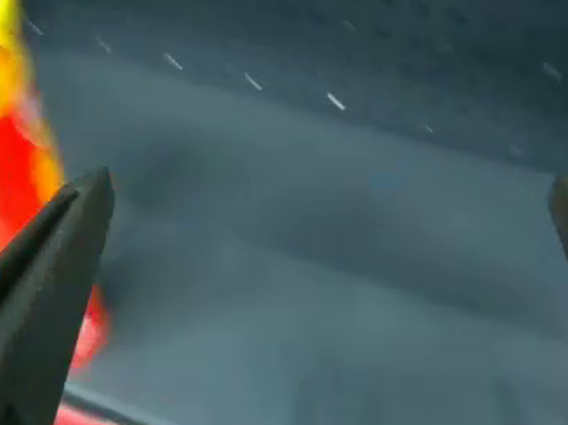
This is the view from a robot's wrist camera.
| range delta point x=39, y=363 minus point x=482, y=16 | -30.6 centimetres. |
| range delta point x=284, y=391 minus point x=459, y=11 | -8.4 centimetres. |
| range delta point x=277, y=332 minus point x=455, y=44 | -7.5 centimetres. |
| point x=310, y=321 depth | 34.8 centimetres. |
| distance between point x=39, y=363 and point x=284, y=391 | 24.0 centimetres. |
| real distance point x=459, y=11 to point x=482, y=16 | 1.6 centimetres. |
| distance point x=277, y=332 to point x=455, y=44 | 24.2 centimetres. |
